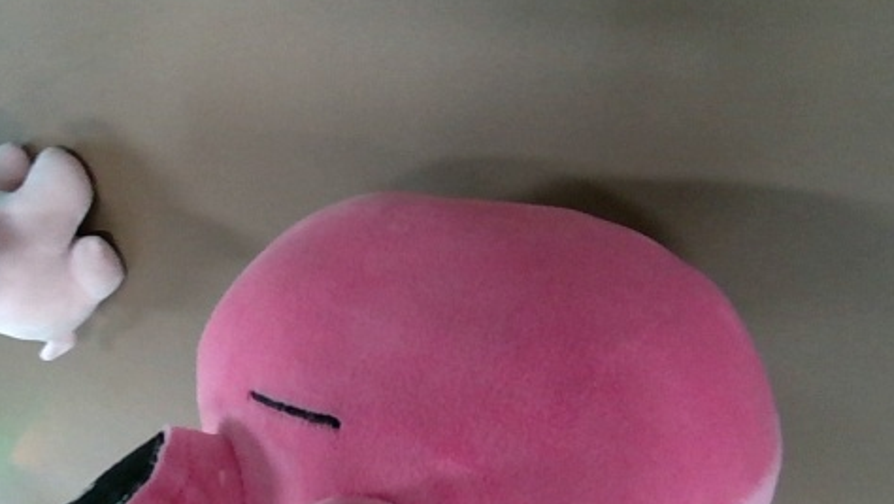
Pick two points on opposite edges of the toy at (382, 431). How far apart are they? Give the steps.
Physical size ≈ 14.6 cm
Edge pixels: (165, 431), (778, 431)
Size in pixels = 778 - 165 = 613 px
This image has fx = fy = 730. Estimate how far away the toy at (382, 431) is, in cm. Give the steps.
Distance = focal length · physical size / size in pixels = 730 · 14.6 / 613 = 17.4 cm
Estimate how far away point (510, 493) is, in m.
0.154
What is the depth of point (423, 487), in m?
0.155
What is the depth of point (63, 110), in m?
0.431
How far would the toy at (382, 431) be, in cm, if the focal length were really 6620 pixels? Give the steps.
Distance = focal length · physical size / size in pixels = 6620 · 14.6 / 613 = 157.7 cm
